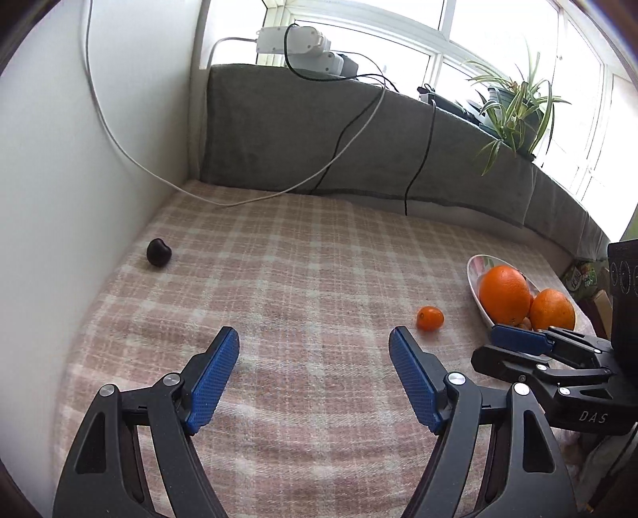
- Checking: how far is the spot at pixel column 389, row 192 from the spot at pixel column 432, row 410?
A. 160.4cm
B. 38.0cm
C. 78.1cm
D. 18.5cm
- B
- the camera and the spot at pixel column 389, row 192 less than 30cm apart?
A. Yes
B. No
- B
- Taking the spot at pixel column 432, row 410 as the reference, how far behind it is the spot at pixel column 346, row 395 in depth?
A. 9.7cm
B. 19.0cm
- A
